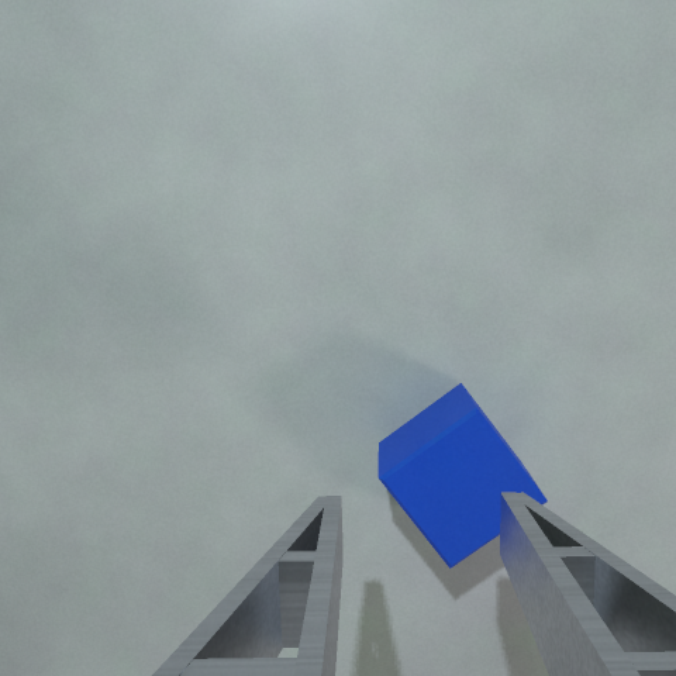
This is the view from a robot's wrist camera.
With respect to the fingers, the cube is located on the right.
With respect to the fingers, the point at 214,255 is located on the left.
With respect to the fingers, the point at 217,295 is located on the left.
With respect to the fingers, the point at 268,257 is located on the left.
The axial distance from the jaws to the cube is 2.6 centimetres.
Seen from the camera, the point at 217,295 lies at a depth of 17.4 centimetres.
In the gripper's forward direction, the gap from the tips to the point at 214,255 measures 5.8 centimetres.
